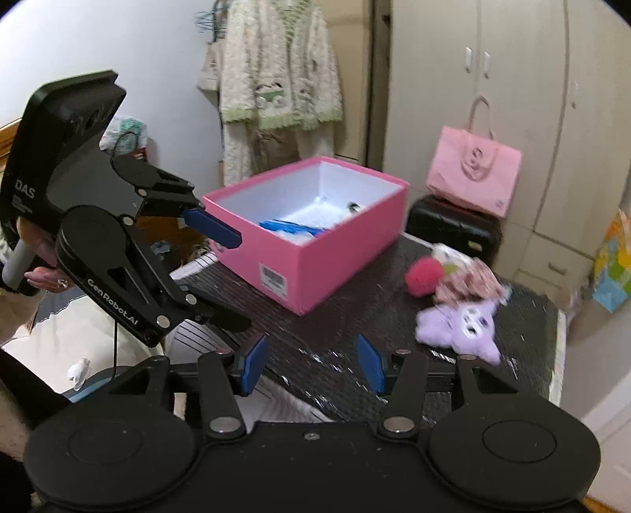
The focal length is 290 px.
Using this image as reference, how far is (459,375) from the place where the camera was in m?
0.076

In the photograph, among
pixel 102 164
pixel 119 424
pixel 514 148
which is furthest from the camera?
pixel 514 148

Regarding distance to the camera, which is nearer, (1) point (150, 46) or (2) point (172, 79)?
(1) point (150, 46)

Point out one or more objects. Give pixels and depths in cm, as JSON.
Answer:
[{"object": "box", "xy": [316, 257], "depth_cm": 34.2}, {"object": "purple plush", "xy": [462, 324], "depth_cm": 32.3}]

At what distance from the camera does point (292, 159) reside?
156.1cm

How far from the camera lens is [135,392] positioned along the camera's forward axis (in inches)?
2.86

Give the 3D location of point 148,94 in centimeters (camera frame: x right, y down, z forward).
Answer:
(-83.5, -92.6, 113.5)

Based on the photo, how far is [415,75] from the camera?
905mm

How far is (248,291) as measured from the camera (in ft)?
1.384

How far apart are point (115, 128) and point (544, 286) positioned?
2.092 meters

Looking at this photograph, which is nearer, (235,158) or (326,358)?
(326,358)

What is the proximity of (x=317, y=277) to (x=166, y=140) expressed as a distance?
4.821ft

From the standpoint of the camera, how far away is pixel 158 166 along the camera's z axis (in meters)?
1.390

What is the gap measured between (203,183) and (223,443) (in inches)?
71.96

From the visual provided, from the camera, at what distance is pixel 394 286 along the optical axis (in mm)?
440

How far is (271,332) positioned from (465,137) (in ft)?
3.225

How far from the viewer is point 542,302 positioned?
399mm

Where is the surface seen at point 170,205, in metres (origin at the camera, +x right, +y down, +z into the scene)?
(-0.110, -0.054, 0.208)
